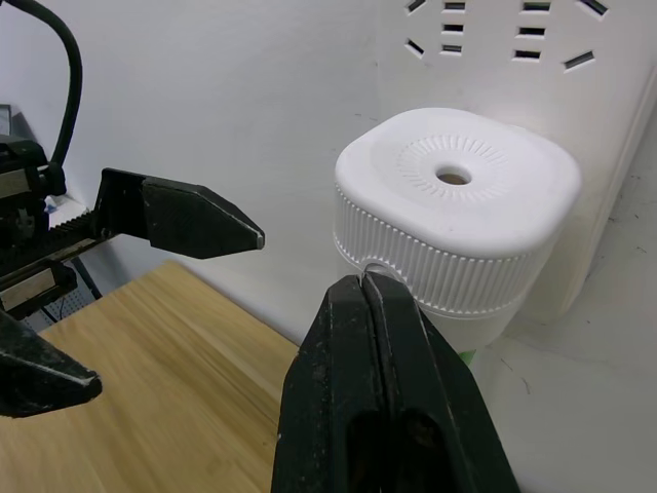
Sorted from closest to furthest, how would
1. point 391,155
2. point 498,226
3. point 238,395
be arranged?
point 498,226 → point 391,155 → point 238,395

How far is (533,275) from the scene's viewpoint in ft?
0.317

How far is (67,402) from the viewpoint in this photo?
89 mm

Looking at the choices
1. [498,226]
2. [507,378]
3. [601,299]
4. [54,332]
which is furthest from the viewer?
[54,332]

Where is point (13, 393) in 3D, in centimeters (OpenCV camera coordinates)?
(-7.1, 3.3, 8.9)

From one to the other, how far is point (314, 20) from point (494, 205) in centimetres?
16.4

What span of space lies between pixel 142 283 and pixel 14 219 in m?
0.425

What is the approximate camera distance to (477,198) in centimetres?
9.8

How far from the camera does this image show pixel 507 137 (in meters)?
0.118

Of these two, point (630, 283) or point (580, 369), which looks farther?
point (580, 369)

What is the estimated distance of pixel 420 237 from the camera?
9.0cm

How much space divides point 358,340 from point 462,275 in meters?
0.034

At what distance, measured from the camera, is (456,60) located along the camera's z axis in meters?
0.142

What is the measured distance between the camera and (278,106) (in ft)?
0.850

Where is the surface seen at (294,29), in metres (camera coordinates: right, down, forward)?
(-0.020, -0.120, 0.220)

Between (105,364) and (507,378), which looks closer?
(507,378)

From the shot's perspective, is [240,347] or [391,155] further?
[240,347]

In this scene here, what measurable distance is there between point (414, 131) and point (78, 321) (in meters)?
0.509

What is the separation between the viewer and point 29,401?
89 mm

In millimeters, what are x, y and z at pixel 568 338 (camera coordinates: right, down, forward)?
(117, 46, 194)

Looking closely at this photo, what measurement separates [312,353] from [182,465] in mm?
316

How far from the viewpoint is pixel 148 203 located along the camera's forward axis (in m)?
0.155

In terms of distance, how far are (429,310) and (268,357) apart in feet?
1.075
